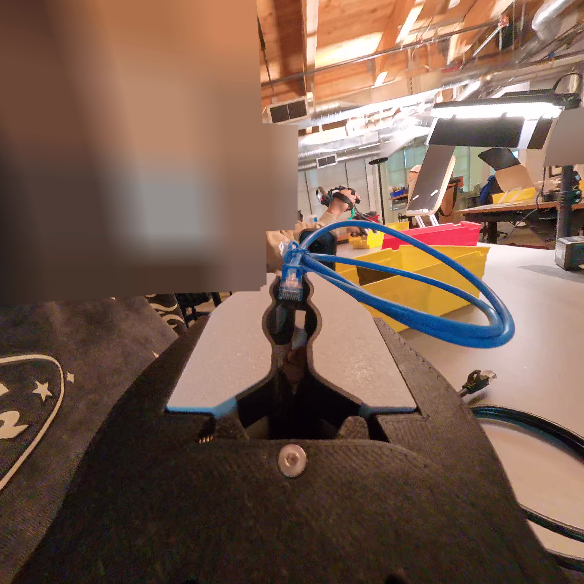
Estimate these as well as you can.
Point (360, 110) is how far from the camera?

164.9 inches

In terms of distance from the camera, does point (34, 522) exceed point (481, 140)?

no

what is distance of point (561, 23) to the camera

121.0 inches

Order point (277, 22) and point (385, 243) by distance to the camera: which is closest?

point (385, 243)

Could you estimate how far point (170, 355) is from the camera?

3.1 inches

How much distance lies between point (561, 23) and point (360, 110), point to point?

97.7 inches

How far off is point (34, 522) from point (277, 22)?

182.9 inches

